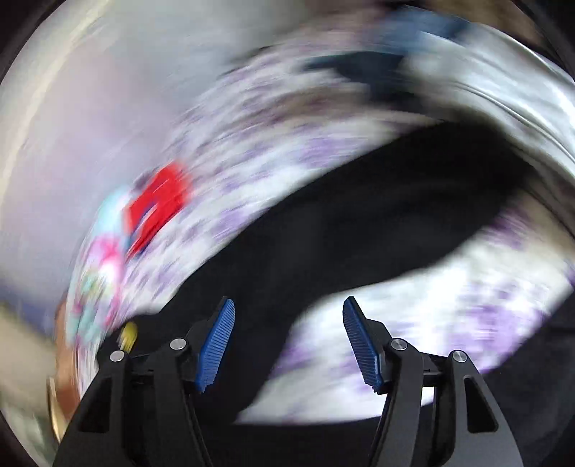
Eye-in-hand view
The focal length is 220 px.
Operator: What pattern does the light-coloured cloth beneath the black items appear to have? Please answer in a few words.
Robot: Purple floral print on white
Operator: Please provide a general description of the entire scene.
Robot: The two blue-tipped fingers of a gripper, with dark segments behind them, reach up from the bottom of the view towards a cloth-covered surface that resembles a bed. Black items lie spread across it, and a small red object and something pale teal appear on the left. Much of the background is blurred.
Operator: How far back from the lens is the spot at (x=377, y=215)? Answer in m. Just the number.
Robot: 0.176
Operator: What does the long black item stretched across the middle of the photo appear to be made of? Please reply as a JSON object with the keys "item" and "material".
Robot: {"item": "long black item", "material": "fabric"}
